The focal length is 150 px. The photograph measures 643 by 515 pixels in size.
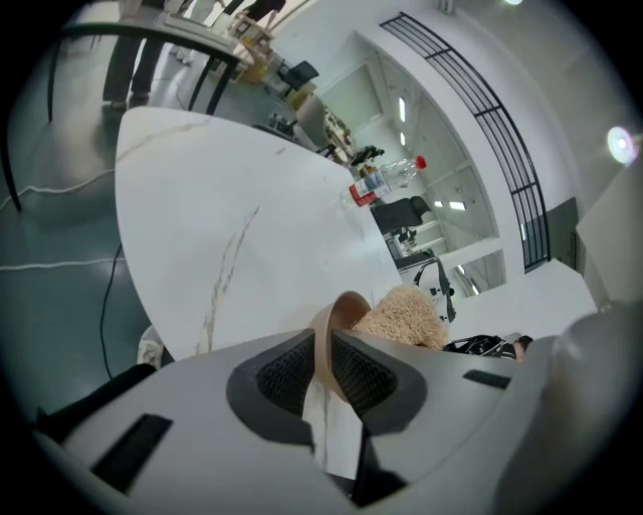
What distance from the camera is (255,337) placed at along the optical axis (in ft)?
0.376

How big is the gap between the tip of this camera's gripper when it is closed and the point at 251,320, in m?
0.070

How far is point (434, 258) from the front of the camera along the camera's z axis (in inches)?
75.01

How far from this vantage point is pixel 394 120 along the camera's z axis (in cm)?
453.9

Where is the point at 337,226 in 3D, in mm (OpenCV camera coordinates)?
(29, -60, 314)

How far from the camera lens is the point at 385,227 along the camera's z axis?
151.4 centimetres

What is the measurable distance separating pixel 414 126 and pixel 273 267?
5.979 metres

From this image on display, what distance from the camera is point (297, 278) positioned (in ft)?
0.592

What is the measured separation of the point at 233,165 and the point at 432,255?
2.490m

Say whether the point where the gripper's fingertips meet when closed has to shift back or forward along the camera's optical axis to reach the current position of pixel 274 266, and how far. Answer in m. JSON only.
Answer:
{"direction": "forward", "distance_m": 0.050}

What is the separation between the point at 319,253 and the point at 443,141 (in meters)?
4.566

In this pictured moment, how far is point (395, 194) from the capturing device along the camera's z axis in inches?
236.78

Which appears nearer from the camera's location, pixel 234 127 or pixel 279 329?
pixel 279 329

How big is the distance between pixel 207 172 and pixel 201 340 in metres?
0.156

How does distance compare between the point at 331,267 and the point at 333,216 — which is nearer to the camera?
the point at 331,267

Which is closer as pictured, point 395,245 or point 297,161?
point 297,161

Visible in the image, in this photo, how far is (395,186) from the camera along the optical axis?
1.064ft

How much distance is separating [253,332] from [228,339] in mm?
23

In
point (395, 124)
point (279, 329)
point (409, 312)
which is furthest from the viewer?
point (395, 124)

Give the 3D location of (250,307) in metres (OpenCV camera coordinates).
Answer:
(-0.063, 0.046, 0.122)

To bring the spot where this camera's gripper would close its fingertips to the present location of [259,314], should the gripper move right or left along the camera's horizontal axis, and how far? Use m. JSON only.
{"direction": "left", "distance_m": 0.065}

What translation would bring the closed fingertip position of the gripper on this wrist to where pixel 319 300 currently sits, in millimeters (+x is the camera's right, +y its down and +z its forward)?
(-12, 6, 87)

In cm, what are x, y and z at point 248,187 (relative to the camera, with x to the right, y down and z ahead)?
(-9.0, -8.2, 16.4)

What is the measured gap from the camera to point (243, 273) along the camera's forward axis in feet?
0.423

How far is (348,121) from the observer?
4.763 m

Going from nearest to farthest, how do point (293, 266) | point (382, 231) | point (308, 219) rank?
point (293, 266), point (308, 219), point (382, 231)

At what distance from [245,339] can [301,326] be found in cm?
6.5
